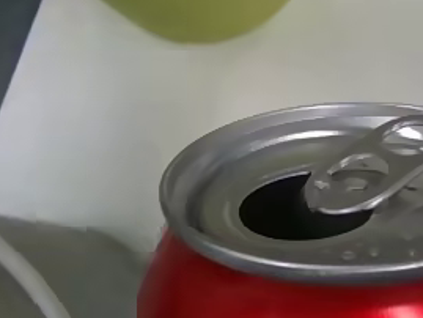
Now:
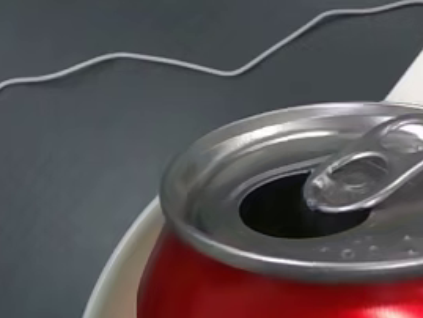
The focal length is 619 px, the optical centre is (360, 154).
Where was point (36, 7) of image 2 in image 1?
out of view
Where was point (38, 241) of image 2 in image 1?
out of view
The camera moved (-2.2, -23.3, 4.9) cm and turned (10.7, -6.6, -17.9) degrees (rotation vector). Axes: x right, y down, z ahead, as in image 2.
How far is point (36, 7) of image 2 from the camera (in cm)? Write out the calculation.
Same point in image 1: out of view, so can't triangulate
Estimated depth ≈ 133.4 cm
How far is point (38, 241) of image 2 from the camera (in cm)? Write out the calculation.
Same point in image 1: out of view, so can't triangulate
Estimated depth ≈ 120.4 cm
